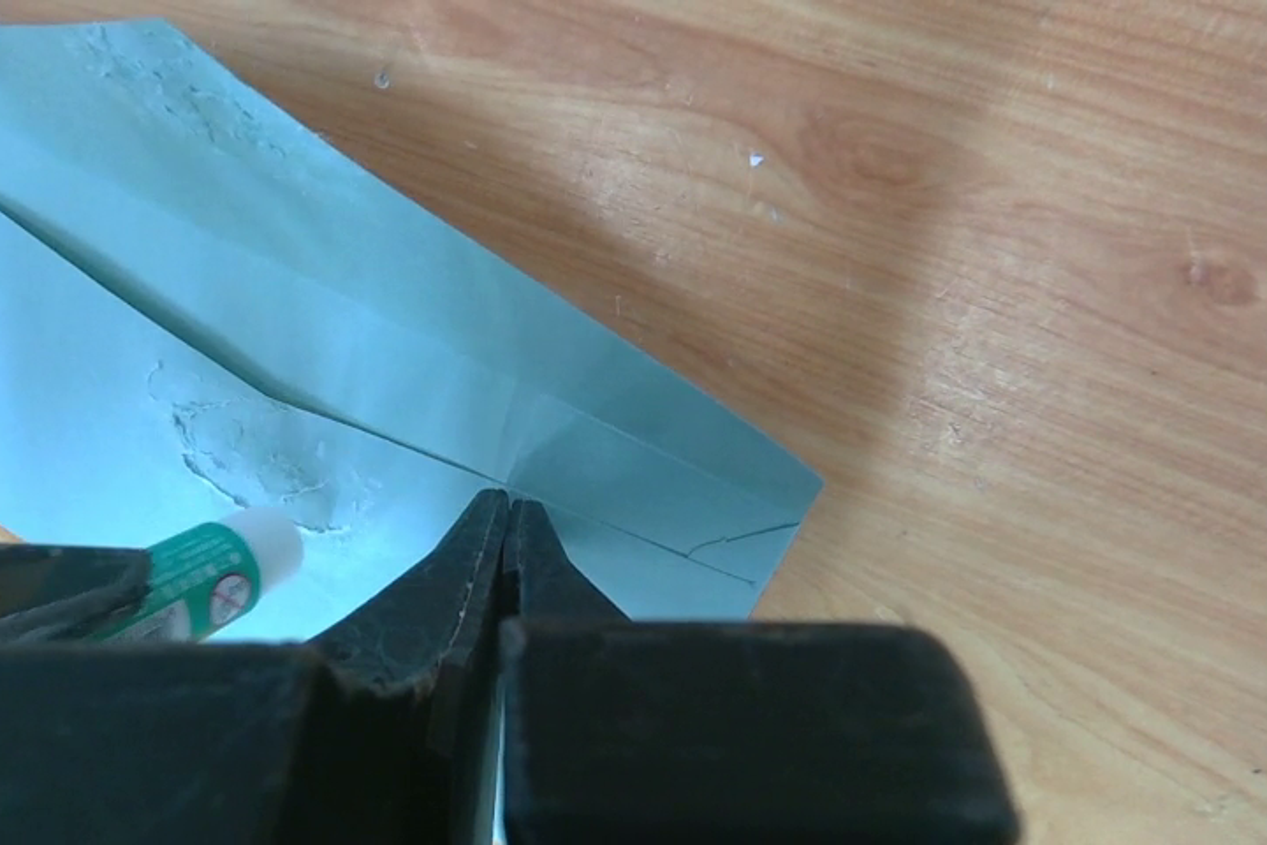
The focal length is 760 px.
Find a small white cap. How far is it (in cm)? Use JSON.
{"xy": [264, 527], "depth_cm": 14.5}
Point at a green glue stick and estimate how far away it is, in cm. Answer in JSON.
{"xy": [222, 562], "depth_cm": 13.1}
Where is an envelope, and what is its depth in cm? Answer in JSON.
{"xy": [233, 338], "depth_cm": 16.1}
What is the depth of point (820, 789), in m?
0.030
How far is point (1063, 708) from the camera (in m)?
0.124
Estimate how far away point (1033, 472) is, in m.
0.116
